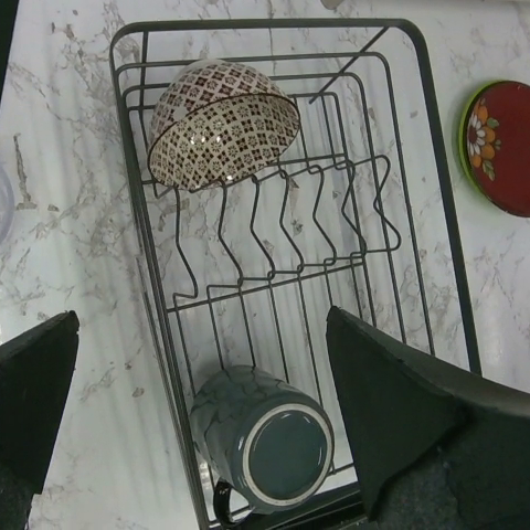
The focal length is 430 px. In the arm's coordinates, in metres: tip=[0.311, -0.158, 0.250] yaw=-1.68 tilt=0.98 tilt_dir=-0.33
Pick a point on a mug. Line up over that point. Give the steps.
Mug: pixel (262, 433)
Spot straight below the gripper: (119, 304)
Gap right in the image ~ 0.083 m
Gap up in the image ~ -0.085 m
Image right, in the arm's axes = (cos(yaw), sin(yaw)) = (cos(-1.68), sin(-1.68)) = (-0.109, -0.994)
Image up, in the arm's axes = (-sin(yaw), cos(yaw)) = (0.994, -0.109)
Move = gap right * image right + gap up * image up = 0.083 * (-0.109, -0.994) + (-0.085) * (0.994, -0.109) = (-0.094, -0.073) m
Target = tip + move = (0.311, -0.158) + (-0.094, -0.073) = (0.217, -0.231) m
Length of the move = sqrt((-0.094)**2 + (-0.073)**2) = 0.119 m
Lined up to begin with (within 0.02 m)? 0.119 >= 0.02, so no
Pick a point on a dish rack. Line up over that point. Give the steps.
Dish rack: pixel (346, 223)
Spot straight below the gripper: (119, 304)
Gap right in the image ~ 0.230 m
Gap up in the image ~ 0.081 m
Image right, in the arm's axes = (cos(yaw), sin(yaw)) = (cos(-1.68), sin(-1.68)) = (-0.109, -0.994)
Image up, in the arm's axes = (-sin(yaw), cos(yaw)) = (0.994, -0.109)
Move = gap right * image right + gap up * image up = 0.230 * (-0.109, -0.994) + 0.081 * (0.994, -0.109) = (0.055, -0.237) m
Target = tip + move = (0.311, -0.158) + (0.055, -0.237) = (0.366, -0.395) m
Length of the move = sqrt(0.055**2 + (-0.237)**2) = 0.243 m
Lined up to begin with (within 0.02 m)? 0.243 >= 0.02, so no
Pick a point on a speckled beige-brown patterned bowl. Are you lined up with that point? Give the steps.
Speckled beige-brown patterned bowl: pixel (223, 122)
Spot straight below the gripper: (119, 304)
Gap right in the image ~ 0.049 m
Gap up in the image ~ 0.118 m
Image right, in the arm's axes = (cos(yaw), sin(yaw)) = (cos(-1.68), sin(-1.68)) = (-0.109, -0.994)
Image up, in the arm's axes = (-sin(yaw), cos(yaw)) = (0.994, -0.109)
Move = gap right * image right + gap up * image up = 0.049 * (-0.109, -0.994) + 0.118 * (0.994, -0.109) = (0.112, -0.062) m
Target = tip + move = (0.311, -0.158) + (0.112, -0.062) = (0.423, -0.220) m
Length of the move = sqrt(0.112**2 + (-0.062)**2) = 0.128 m
Lined up (within 0.02 m)? 0.128 >= 0.02, so no
